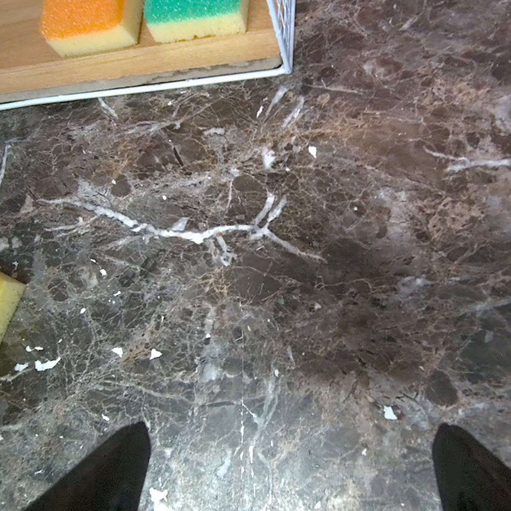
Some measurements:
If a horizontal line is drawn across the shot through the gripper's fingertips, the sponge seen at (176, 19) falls above it.
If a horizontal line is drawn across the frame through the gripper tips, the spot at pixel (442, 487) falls below it.
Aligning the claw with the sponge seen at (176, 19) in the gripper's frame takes 7 centimetres left and 14 centimetres up.
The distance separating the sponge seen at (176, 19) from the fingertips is 25 centimetres.
